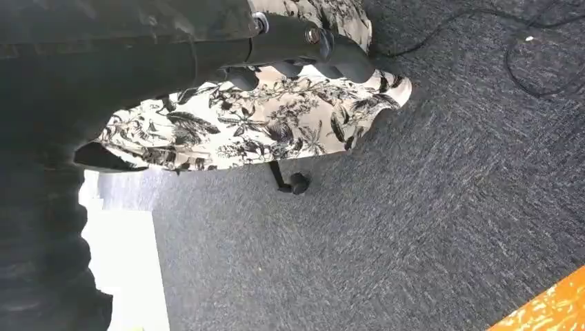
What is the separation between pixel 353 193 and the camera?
1.751ft

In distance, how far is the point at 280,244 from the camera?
2.285 feet

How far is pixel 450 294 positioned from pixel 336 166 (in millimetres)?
280

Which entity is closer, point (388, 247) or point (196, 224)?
point (388, 247)

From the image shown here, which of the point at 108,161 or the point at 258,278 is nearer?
the point at 108,161

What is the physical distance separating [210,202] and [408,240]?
762 mm

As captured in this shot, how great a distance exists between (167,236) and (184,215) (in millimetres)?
277

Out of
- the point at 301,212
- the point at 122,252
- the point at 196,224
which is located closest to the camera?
the point at 301,212

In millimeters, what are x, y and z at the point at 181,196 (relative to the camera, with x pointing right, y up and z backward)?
(-507, -131, -1290)

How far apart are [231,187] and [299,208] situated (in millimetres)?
341

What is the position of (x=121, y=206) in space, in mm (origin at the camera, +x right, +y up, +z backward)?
(-1058, -238, -1764)

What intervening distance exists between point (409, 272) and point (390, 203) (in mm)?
106

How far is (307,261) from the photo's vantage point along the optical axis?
2.030ft

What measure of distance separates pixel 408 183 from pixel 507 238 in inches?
5.64

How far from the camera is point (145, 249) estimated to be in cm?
140.2

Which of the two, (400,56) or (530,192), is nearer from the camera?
(530,192)

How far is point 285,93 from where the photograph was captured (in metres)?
0.371

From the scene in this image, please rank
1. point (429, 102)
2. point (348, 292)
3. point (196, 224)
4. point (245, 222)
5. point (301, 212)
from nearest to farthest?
point (429, 102)
point (348, 292)
point (301, 212)
point (245, 222)
point (196, 224)

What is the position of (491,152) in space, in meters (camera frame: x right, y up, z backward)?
(0.240, 0.018, -0.363)

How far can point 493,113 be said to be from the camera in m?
0.364

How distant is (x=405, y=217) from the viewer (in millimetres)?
449

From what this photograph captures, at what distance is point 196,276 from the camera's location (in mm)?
1093

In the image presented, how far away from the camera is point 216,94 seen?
342 mm
